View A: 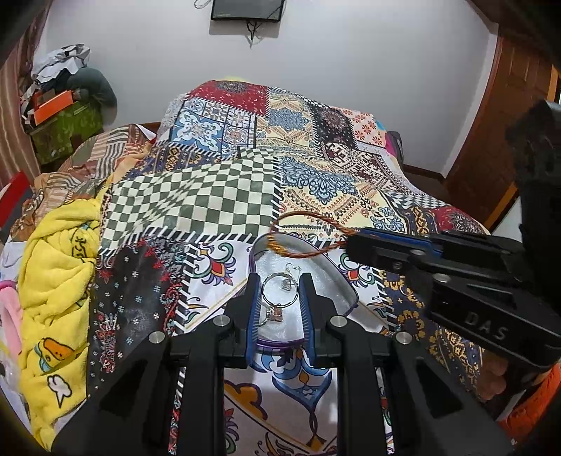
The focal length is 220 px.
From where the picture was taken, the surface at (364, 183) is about 0.32 metres away.
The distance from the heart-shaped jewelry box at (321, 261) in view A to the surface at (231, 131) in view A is 0.45 metres.
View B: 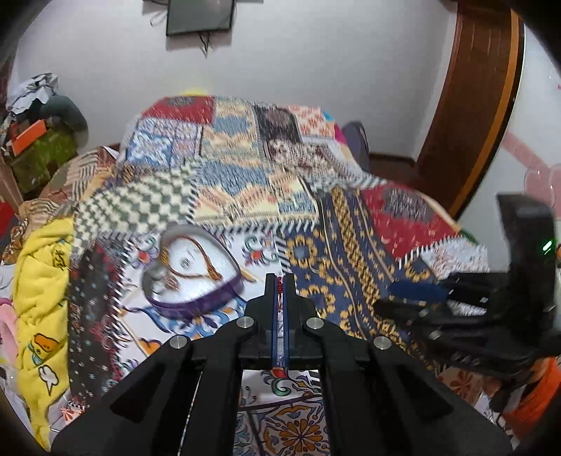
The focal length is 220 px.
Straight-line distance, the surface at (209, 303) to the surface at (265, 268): 0.08 metres.
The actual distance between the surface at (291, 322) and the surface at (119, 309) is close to 0.21 metres.
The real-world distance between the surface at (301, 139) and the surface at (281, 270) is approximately 0.54 metres.
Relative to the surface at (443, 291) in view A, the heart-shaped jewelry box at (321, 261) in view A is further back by 0.13 metres.
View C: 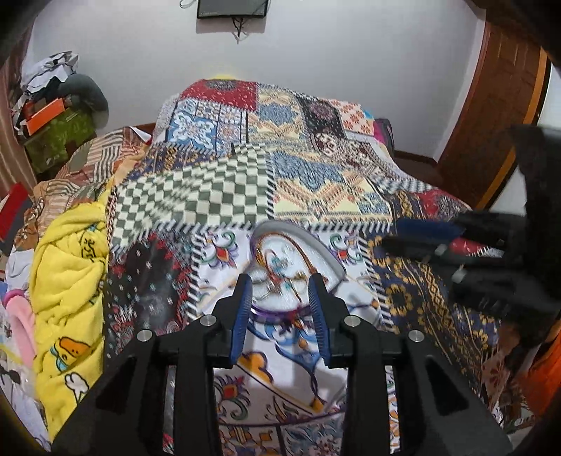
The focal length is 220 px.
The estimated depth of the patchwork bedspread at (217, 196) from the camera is 0.25 metres.
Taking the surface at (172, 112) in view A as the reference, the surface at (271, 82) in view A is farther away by 0.69 metres.
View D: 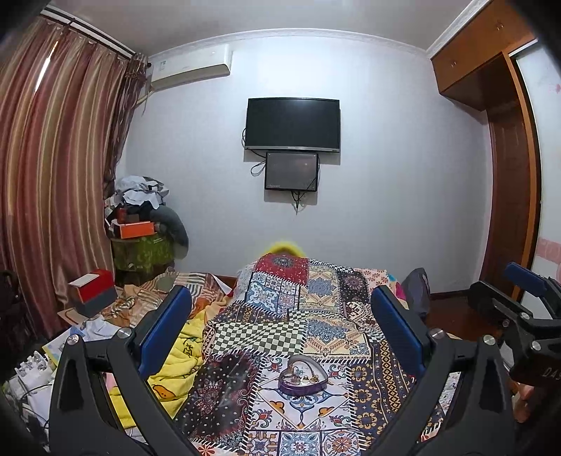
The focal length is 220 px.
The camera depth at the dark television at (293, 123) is 1.52 metres.
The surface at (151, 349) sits 0.07 metres from the camera.
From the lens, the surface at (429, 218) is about 1.58 metres away.
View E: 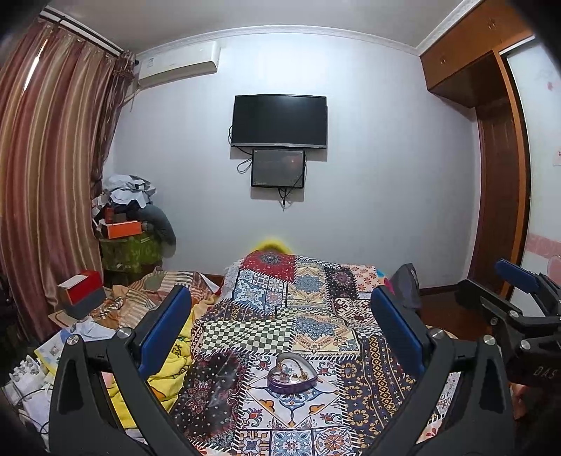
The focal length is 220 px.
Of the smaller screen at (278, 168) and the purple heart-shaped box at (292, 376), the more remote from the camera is the smaller screen.
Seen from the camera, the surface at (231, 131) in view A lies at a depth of 0.51 metres.
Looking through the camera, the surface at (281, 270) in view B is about 0.25 metres away.
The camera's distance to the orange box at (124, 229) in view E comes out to 1.28 metres.
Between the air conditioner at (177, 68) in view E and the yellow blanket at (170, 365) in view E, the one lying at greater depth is the air conditioner.
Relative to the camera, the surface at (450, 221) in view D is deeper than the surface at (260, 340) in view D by 1.07 metres.
